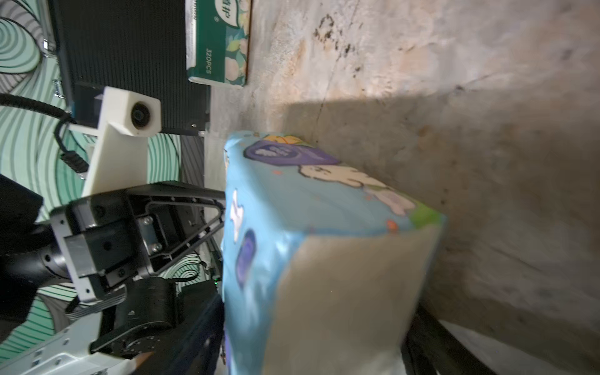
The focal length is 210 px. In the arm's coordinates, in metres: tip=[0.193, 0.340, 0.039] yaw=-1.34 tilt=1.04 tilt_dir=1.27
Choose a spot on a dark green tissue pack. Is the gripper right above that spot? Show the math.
Dark green tissue pack: pixel (218, 42)
Where the gripper would land: (361, 285)
Offset right in the image: about -0.166 m
Offset up in the image: about 0.193 m
Image right, in the arm's axes = (cos(yaw), sin(yaw)) = (cos(-1.34), sin(-1.34)) = (0.229, -0.973)
Image up, in the arm's axes = (-sin(yaw), cos(yaw)) = (0.973, 0.229)
Move = offset right * image right + offset up * image up = -0.166 * (0.229, -0.973) + 0.193 * (0.973, 0.229) = (0.150, 0.206) m
New position = tip + move = (0.193, 0.340) + (0.150, 0.206) = (0.343, 0.546) m
Length of the move = sqrt(0.150^2 + 0.206^2) = 0.255 m
Lined up (within 0.02 m)? 0.255 >= 0.02, so no
